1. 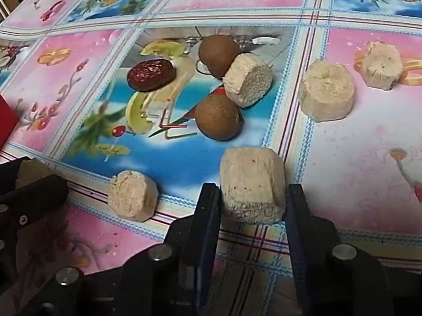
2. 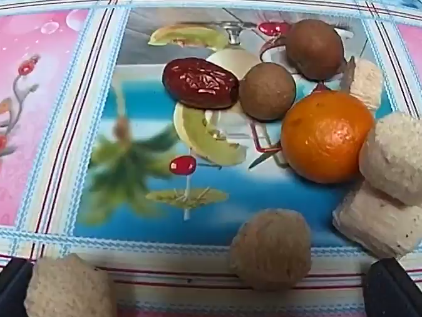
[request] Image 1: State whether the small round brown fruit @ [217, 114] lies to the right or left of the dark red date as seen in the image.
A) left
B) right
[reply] B
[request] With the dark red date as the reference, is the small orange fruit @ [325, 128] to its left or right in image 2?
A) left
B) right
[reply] B
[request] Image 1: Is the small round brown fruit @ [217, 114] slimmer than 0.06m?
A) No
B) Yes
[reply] B
